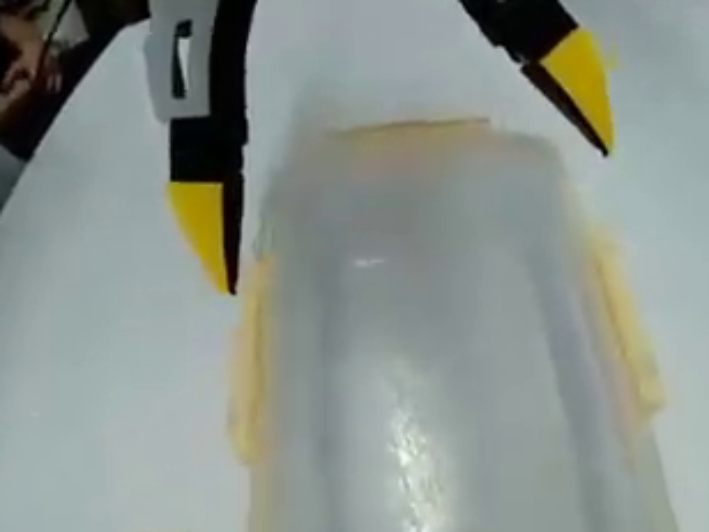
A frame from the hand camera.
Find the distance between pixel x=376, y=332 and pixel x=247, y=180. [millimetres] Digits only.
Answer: 138
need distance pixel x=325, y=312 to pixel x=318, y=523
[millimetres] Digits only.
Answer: 96
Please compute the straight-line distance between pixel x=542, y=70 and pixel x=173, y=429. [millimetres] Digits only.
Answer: 210
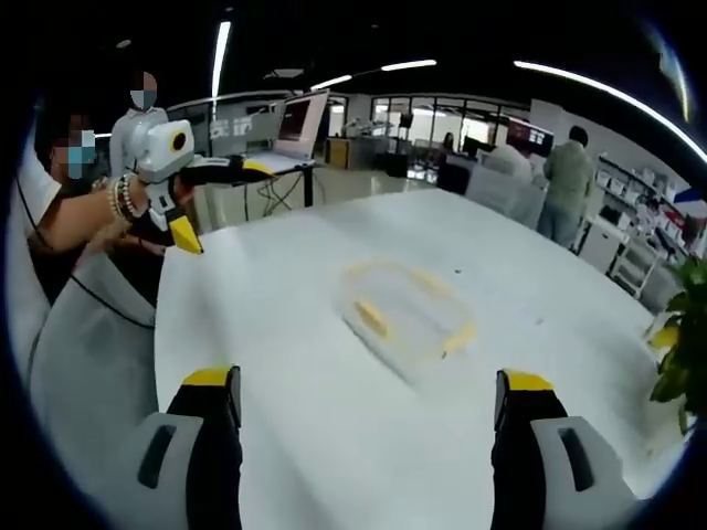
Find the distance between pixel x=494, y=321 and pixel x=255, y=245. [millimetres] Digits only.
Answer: 538
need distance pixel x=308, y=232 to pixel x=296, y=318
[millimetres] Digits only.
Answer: 303
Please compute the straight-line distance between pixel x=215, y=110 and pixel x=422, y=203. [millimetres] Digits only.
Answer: 6684
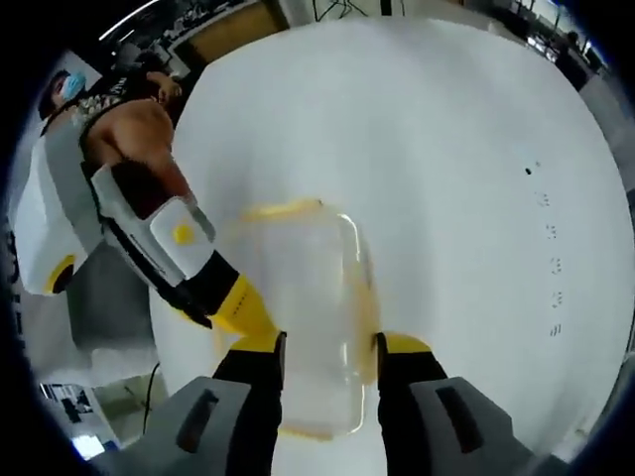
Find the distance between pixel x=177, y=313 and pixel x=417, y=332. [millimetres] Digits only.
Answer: 306
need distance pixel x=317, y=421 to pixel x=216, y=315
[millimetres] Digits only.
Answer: 190
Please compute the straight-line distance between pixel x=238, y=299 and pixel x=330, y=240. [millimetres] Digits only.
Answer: 120
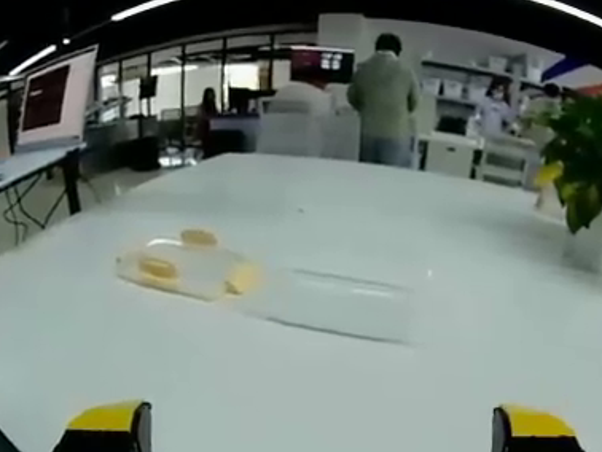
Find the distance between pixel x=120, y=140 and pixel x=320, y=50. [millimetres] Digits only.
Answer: 3566
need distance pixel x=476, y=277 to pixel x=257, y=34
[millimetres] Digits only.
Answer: 6281
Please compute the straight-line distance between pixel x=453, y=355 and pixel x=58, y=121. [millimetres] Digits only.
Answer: 933
